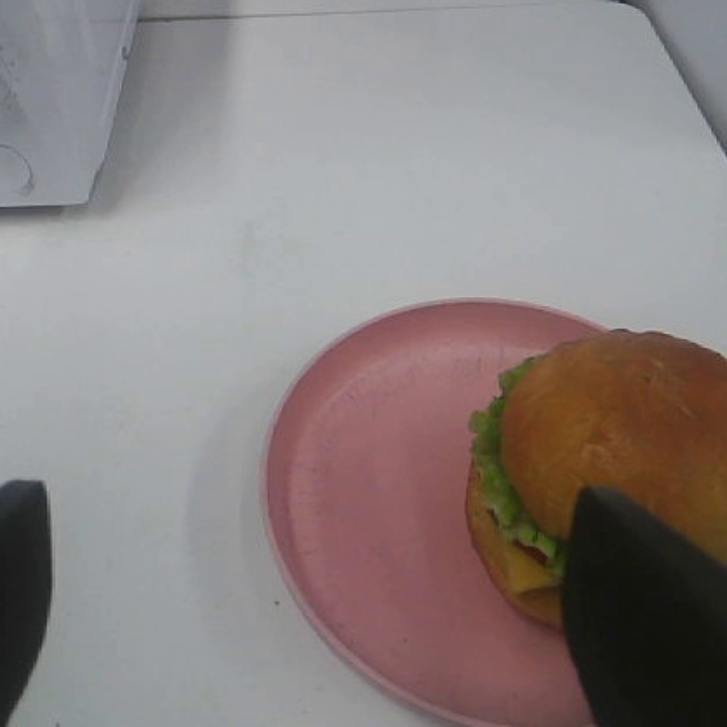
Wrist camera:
[request] Does reaching the burger at (633, 439) mean moving the hand left or right? Reply in plain English.
[reply] In this image, the burger at (633, 439) sits on the gripper's right.
[request] Is the pink plate at (364, 458) further left than the gripper is?
[reply] No.
[request] How far in front of the end effector tip, along its axis, is the burger at (633, 439)? (in mm) Reply in plain English.
[reply] Projected onto the approach axis, the distance from the fingertips to the burger at (633, 439) comes to 154 mm.
